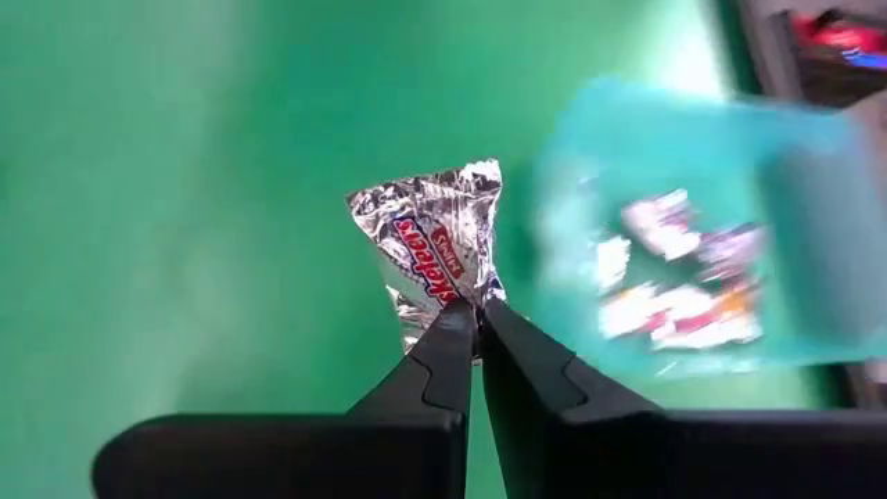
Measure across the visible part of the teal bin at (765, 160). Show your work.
Physical span: about 14.6 cm
Opposite edges: (708, 101), (708, 373)
Span in pixels = 373 - 101 = 272 px
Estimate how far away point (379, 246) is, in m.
0.112
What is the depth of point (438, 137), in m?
0.231
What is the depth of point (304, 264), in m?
0.196
